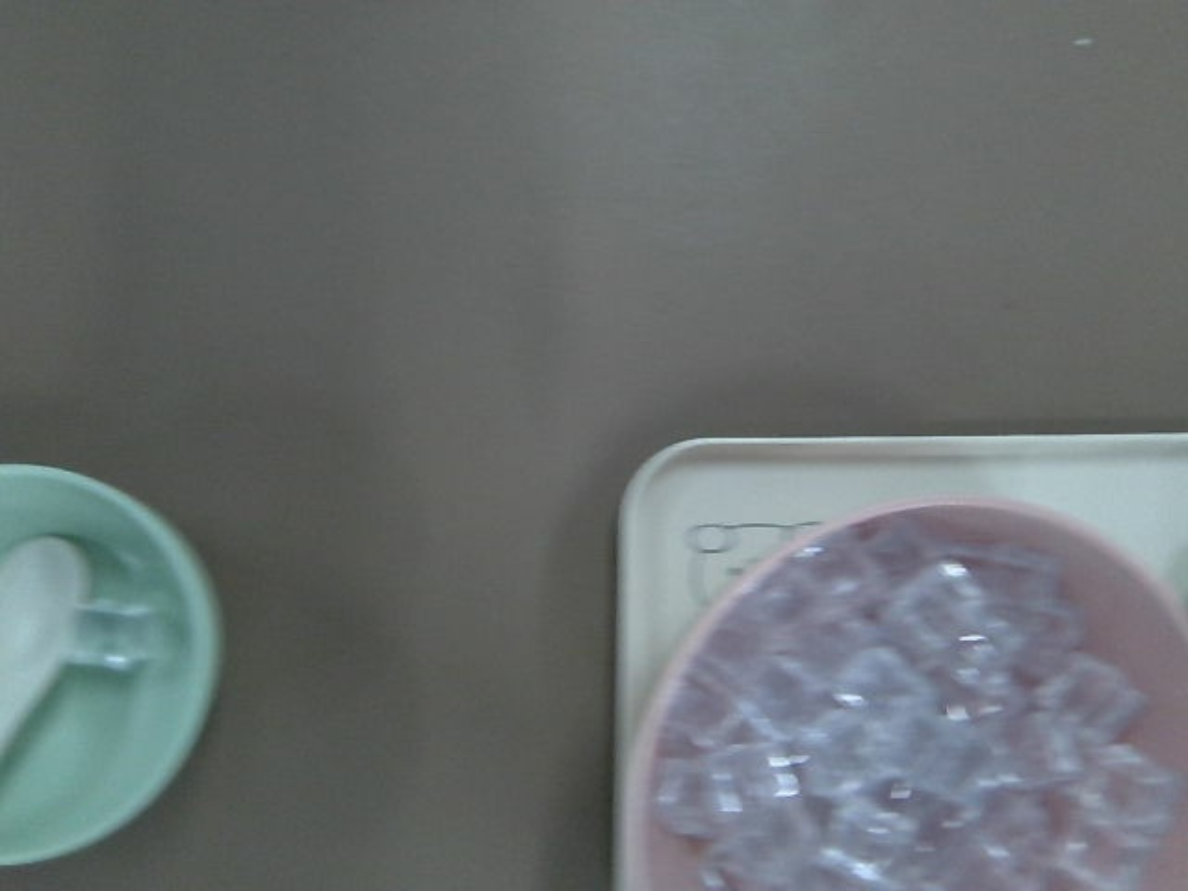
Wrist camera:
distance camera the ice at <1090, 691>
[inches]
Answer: 11.8in
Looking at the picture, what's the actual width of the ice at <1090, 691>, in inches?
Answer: 1.1in
